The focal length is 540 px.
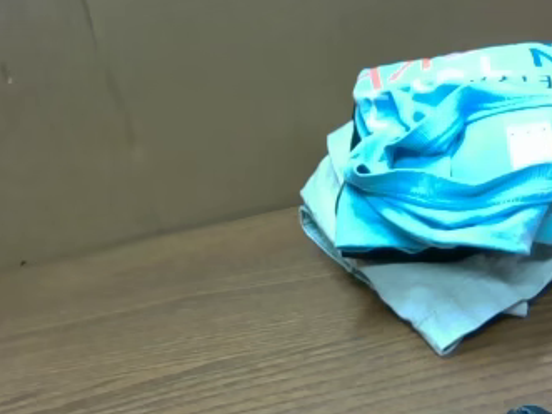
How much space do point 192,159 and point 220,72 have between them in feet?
0.34

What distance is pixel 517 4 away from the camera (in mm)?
571

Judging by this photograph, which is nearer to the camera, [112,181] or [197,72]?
[197,72]

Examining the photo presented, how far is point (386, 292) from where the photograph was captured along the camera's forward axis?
16.38 inches

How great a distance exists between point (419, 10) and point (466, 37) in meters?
0.06

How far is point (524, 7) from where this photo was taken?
1.880ft

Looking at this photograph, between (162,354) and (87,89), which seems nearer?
(162,354)

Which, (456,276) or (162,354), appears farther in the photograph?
(162,354)

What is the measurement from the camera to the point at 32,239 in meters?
0.64

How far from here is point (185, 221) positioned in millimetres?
645

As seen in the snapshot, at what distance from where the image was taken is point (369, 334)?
0.40 meters

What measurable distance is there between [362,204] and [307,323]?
11.1cm

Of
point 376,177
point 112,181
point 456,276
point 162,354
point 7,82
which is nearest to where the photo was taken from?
point 376,177

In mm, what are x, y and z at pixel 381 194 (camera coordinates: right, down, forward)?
(70, -8, 369)

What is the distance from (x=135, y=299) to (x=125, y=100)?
0.21 meters

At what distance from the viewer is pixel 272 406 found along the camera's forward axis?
0.35 meters

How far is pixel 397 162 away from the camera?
14.58 inches

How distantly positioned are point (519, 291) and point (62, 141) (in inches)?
18.46

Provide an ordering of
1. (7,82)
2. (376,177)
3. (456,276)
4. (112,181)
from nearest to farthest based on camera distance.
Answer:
(376,177) < (456,276) < (7,82) < (112,181)

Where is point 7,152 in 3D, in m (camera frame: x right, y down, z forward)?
(-0.297, -0.060, 0.583)

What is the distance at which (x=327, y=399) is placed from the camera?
0.35 meters

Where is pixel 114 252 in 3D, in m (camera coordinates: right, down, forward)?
(-0.191, 0.054, 0.626)

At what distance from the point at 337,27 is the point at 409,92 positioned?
16.6 centimetres
